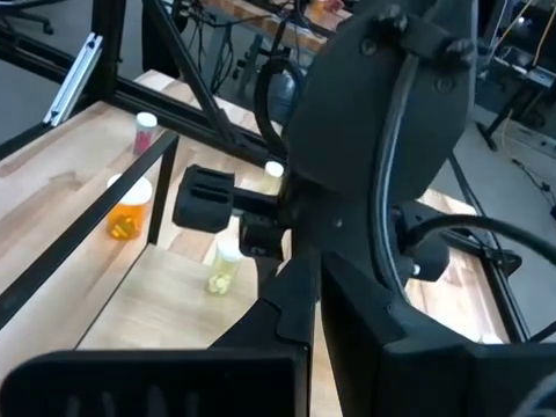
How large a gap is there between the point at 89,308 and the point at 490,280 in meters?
0.598

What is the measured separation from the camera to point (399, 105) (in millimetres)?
124

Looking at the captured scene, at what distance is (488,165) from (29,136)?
3702mm

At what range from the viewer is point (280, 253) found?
236mm

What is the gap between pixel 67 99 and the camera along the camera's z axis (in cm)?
55.5

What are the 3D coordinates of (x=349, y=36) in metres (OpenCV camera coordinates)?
(0.023, -0.056, 0.122)

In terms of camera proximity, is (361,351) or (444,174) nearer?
(361,351)

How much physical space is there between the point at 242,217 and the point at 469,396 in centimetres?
20.5

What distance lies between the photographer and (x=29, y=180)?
45.7 cm

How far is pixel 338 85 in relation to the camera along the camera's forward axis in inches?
5.04

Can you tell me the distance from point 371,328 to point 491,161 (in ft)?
13.174

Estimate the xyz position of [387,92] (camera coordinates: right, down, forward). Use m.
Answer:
(0.037, -0.039, 0.126)

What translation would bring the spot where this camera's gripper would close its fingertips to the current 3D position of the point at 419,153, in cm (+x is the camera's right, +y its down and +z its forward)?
(3.7, -3.7, 2.3)

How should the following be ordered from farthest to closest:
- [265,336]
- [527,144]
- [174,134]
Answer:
[527,144], [174,134], [265,336]

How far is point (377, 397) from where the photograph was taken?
2.45 inches

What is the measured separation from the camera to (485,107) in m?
3.863

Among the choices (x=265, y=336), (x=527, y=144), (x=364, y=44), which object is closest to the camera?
(x=265, y=336)

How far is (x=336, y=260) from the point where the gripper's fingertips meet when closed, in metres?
0.013

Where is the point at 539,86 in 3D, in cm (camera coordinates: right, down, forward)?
(249.3, -116.6, 351.1)

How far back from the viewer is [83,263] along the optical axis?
15.67 inches

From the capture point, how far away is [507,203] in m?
2.923

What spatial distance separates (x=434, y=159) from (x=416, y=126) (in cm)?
1.4

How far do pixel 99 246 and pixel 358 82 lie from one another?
0.379 metres

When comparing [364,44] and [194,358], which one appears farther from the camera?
[364,44]

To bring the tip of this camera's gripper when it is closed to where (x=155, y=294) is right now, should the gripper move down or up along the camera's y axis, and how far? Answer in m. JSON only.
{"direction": "down", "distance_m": 0.061}

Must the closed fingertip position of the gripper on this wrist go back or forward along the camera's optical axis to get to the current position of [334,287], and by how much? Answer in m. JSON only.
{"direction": "back", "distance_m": 0.024}

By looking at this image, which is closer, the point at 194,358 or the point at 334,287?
the point at 194,358
